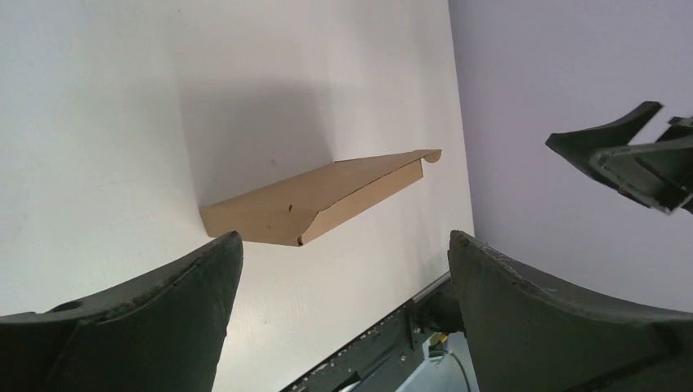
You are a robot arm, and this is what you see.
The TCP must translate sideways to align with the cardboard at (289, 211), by 0.040 meters left.
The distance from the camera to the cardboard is 0.253 meters.
